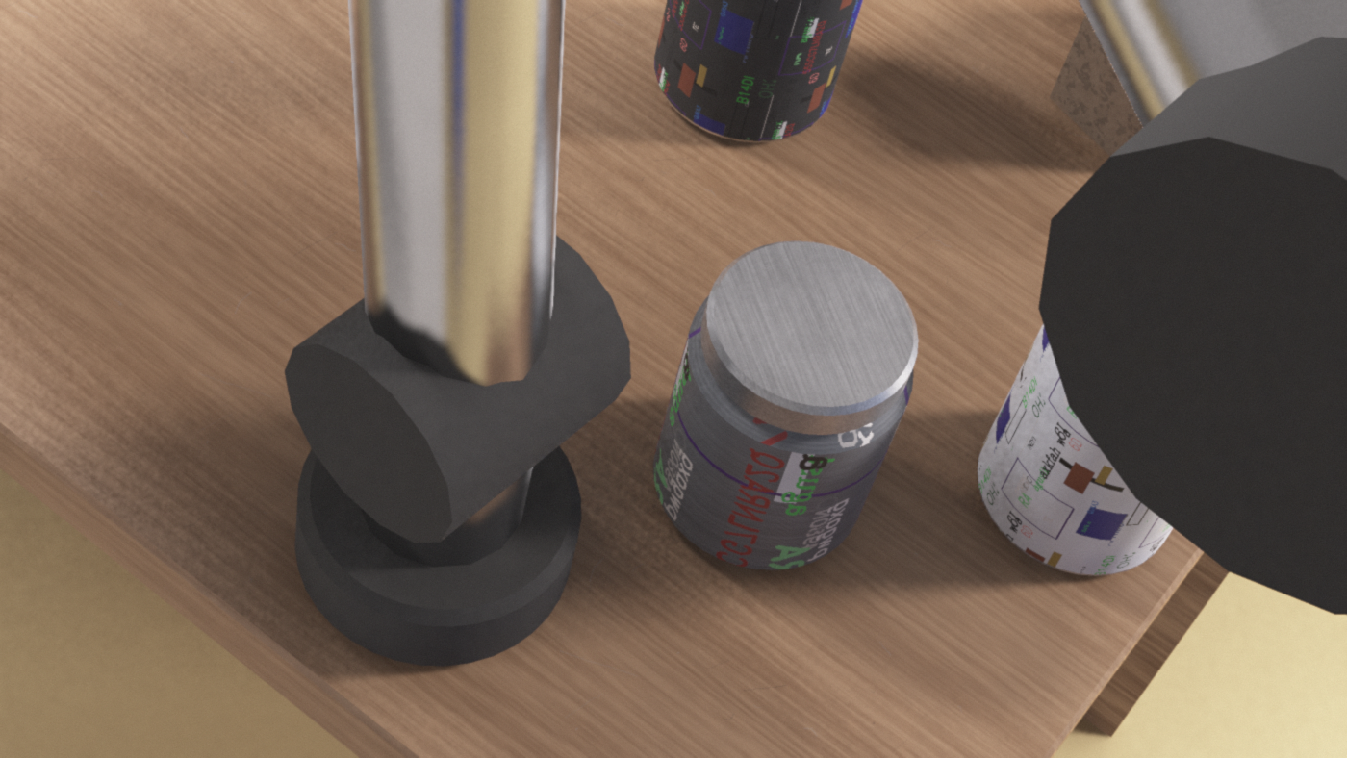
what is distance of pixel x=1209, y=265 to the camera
281 millimeters

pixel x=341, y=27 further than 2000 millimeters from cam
no

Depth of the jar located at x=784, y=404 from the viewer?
716 millimeters

